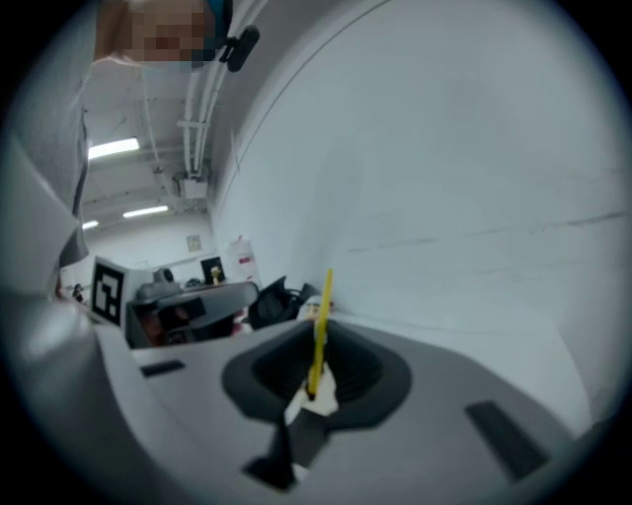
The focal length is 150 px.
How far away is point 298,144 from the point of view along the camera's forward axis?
27.40 inches

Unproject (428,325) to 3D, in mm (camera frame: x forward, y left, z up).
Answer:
(415, -388, -275)

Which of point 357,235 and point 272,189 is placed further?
point 272,189

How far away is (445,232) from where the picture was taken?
1.123ft

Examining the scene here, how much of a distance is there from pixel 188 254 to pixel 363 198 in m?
5.58

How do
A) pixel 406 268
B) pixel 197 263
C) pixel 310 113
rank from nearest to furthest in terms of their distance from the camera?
pixel 406 268 < pixel 310 113 < pixel 197 263

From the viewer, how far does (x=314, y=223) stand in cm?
73.7

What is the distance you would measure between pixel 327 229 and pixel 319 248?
0.12 metres

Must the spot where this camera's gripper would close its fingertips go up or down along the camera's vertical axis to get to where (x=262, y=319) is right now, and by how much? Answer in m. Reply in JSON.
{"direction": "down", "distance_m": 0.230}

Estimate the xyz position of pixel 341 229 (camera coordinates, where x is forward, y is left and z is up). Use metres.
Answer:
(0.622, -0.100, 0.081)

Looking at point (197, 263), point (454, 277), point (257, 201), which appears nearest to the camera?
point (454, 277)

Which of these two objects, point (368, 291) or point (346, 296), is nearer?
point (368, 291)

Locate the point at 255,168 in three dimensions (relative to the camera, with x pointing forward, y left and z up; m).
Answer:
(1.131, 0.539, 0.691)

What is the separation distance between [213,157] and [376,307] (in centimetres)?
350.8

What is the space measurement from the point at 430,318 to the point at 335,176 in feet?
2.13

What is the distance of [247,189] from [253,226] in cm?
37.5

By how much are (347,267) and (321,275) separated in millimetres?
188

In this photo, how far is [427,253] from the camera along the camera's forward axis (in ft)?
1.29

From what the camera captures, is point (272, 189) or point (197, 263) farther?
point (197, 263)

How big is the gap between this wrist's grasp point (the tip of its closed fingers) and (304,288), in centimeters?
79.3

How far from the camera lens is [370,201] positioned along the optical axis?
499 mm

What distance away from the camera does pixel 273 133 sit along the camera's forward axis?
84.9cm

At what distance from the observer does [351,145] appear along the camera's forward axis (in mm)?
496

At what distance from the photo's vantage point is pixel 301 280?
935mm

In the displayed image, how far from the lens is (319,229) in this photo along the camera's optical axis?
71.9 cm

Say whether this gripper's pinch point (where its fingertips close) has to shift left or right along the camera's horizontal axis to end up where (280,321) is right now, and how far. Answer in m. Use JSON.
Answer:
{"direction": "left", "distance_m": 0.128}

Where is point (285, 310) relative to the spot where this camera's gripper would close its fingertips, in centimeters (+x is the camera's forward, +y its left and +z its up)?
(43.1, 11.6, -18.6)
